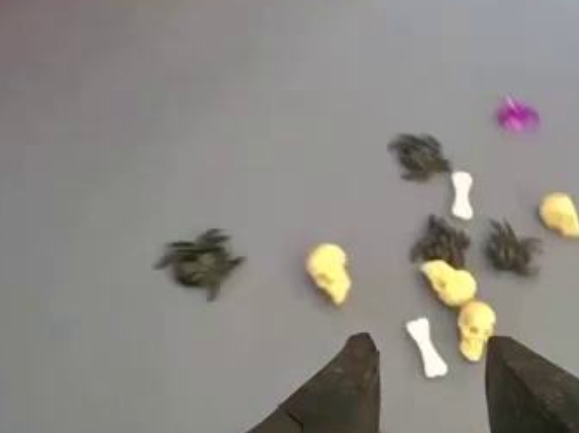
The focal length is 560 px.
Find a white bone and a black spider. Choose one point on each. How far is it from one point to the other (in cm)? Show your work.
White bone: pixel (418, 326), depth ~ 23.6 cm
Black spider: pixel (198, 260), depth ~ 22.1 cm
Gap in the image plane ~ 9.2 cm
Depth gap = 23.6 - 22.1 = 1.5 cm
Total distance = sqrt(gap in the image plane**2 + depth gap**2) = sqrt(9.2**2 + 1.5**2) = 9.3 cm
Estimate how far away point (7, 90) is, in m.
0.23
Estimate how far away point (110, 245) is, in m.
0.21
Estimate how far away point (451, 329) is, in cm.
24.3
